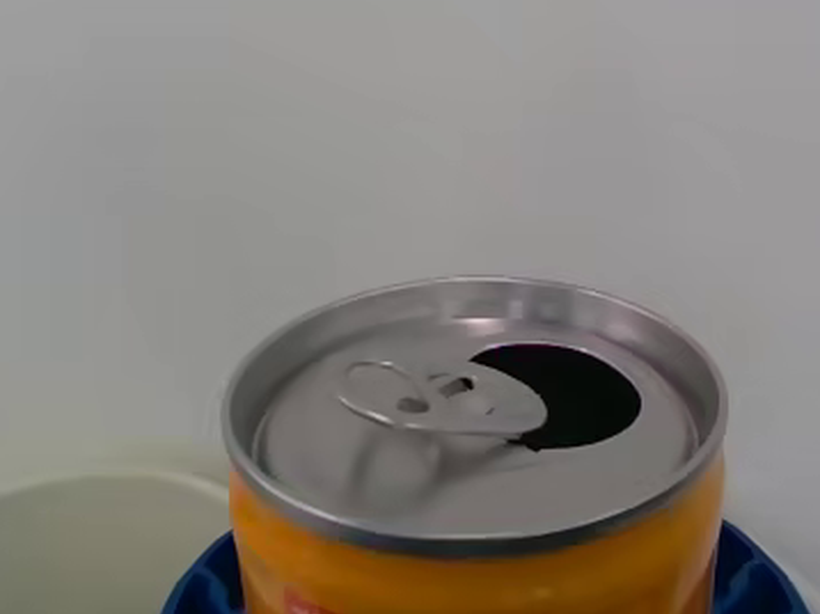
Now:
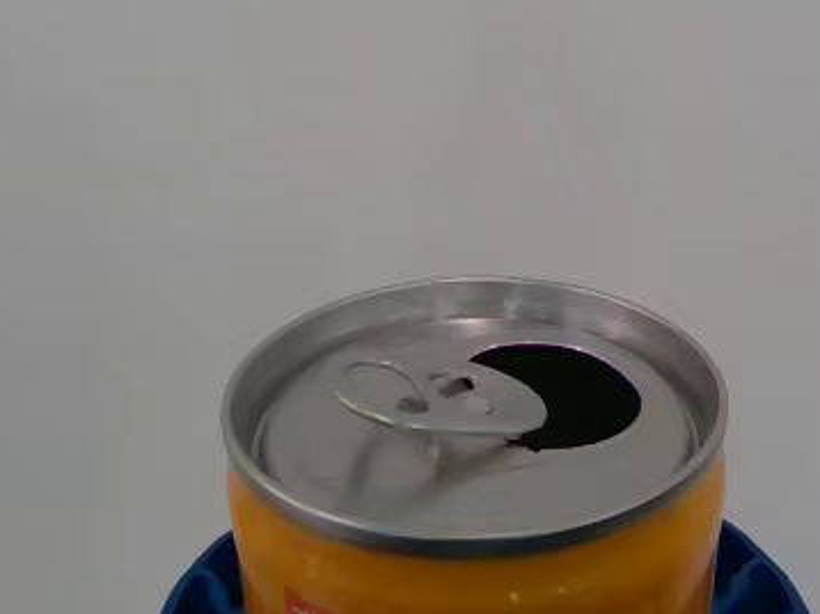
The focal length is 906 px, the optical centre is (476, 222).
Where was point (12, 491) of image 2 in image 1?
[269, 328]
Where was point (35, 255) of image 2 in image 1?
[294, 160]
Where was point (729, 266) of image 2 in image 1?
[758, 152]
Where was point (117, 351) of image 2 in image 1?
[346, 225]
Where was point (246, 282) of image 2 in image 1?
[433, 174]
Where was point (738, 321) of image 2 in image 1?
[766, 190]
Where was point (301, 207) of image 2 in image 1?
[470, 121]
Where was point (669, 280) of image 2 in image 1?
[718, 163]
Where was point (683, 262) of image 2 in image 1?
[727, 150]
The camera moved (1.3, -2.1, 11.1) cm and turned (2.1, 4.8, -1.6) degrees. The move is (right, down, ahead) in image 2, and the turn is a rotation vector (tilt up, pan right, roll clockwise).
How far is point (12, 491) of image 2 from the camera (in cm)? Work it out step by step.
In image 1: (269, 328)
Lens distortion: small
Without the rotation = (269, 328) rotated by (-2.1, -4.8, 1.6) degrees = (183, 358)
Parallax in x = 183 - 12 = 171 px
Pixels from centre = 183 - 476 = -293 px
Depth = (focal length * move right - pixels from centre * move ahead) / parallax = (906 * 1.3 - (-293) * 11.1) / 171 = (1177.8 - (-3252.3)) / 171 = 4430.1 / 171 = 25.9 cm
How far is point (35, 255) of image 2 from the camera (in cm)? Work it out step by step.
In image 1: (294, 160)
Lens distortion: small
Without the rotation = (294, 160) rotated by (-2.1, -4.8, 1.6) degrees = (215, 186)
Parallax in x = 215 - 35 = 180 px
Pixels from centre = 215 - 476 = -261 px
Depth = (focal length * move right - pixels from centre * move ahead) / parallax = (906 * 1.3 - (-261) * 11.1) / 180 = (1177.8 - (-2897.1)) / 180 = 4074.9 / 180 = 22.6 cm
